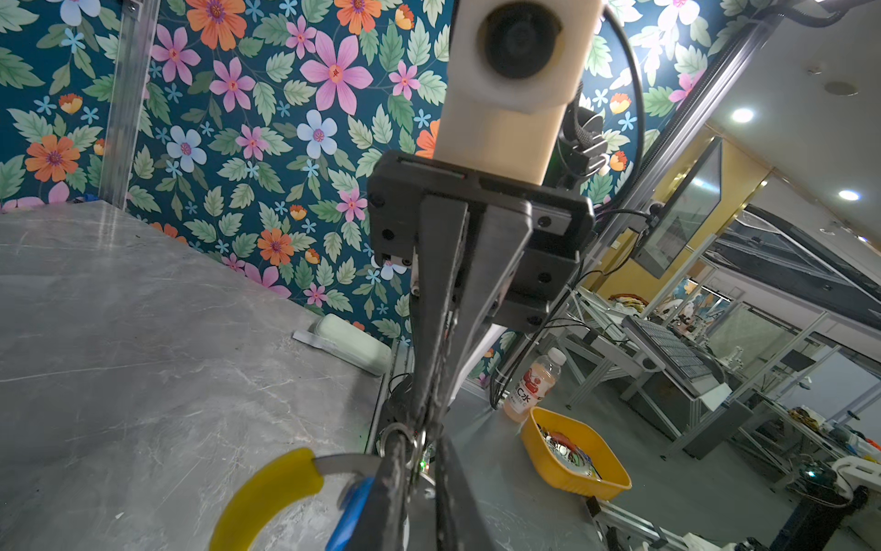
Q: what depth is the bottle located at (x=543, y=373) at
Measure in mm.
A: 727 millimetres
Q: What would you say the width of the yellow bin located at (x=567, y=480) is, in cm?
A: 25.8 centimetres
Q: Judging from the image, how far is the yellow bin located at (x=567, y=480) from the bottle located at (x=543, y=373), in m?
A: 0.203 metres
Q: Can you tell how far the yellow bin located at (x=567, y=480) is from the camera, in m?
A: 0.637 metres
